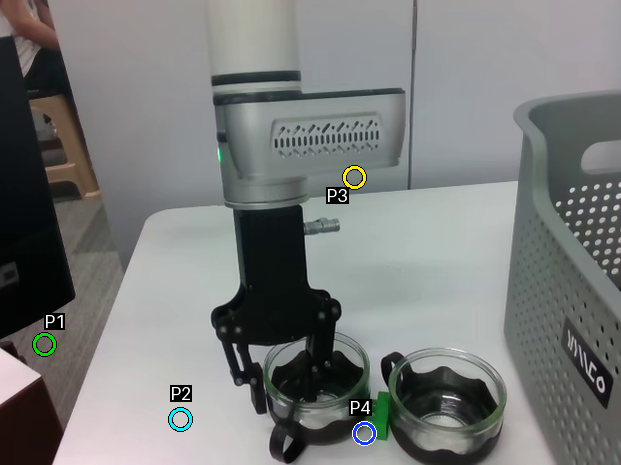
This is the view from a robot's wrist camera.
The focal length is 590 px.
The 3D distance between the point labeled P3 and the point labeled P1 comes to 127.7cm.
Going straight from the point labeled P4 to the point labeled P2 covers 13.6cm.
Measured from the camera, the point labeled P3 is 73.6cm away.
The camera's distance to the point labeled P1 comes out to 165.5cm.
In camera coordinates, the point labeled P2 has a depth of 43.8cm.
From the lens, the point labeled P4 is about 41.6cm away.
